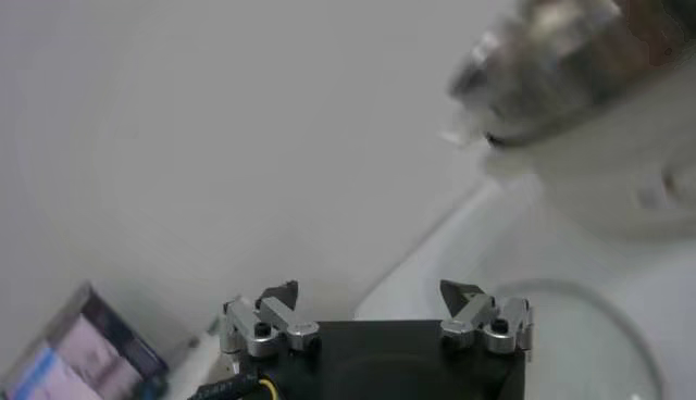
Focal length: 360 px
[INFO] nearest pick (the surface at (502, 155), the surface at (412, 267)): the surface at (502, 155)
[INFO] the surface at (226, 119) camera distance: 28.0in
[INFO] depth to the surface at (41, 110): 28.4in
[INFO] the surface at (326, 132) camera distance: 28.0in
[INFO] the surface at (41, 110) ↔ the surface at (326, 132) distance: 23.1in
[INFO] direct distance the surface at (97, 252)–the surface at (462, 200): 32.1in
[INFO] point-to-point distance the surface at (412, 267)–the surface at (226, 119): 18.6in
